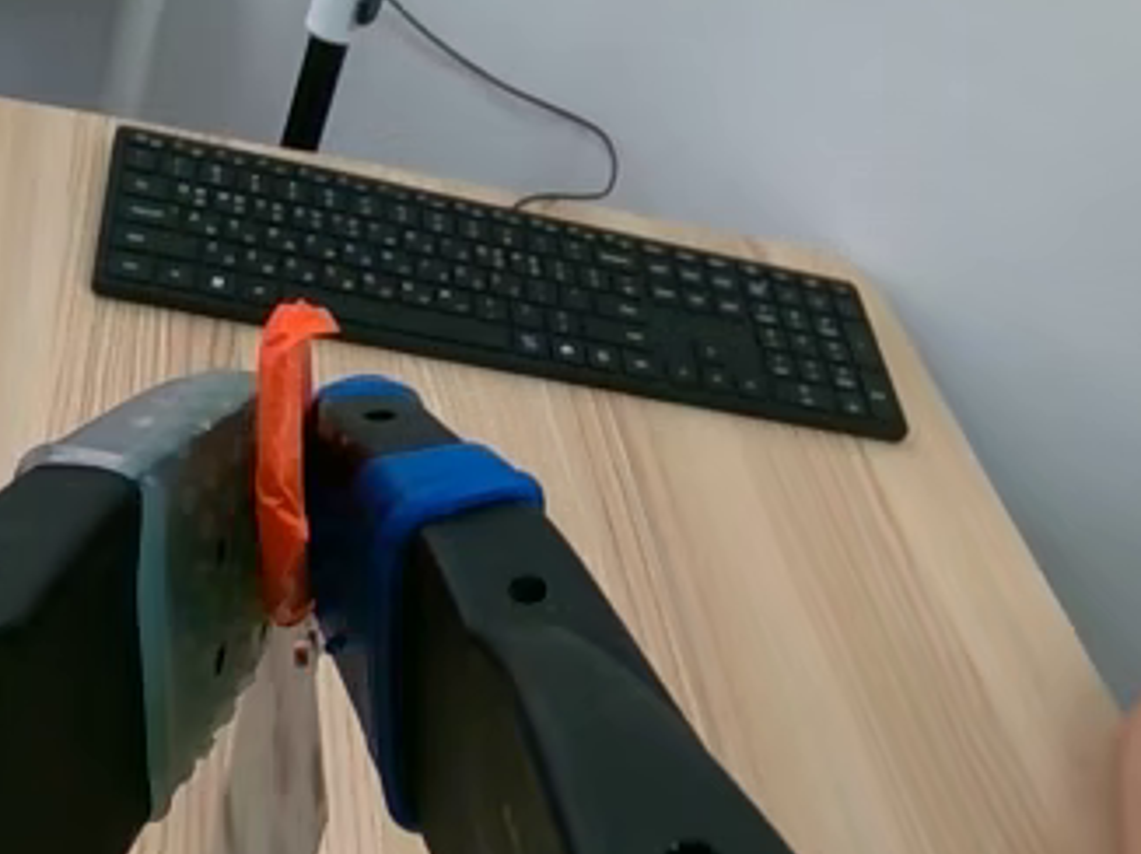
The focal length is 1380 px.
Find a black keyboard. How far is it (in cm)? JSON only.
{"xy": [211, 229], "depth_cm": 63.9}
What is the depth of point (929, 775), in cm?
54.2
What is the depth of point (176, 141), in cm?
67.9
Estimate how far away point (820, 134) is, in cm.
79.5
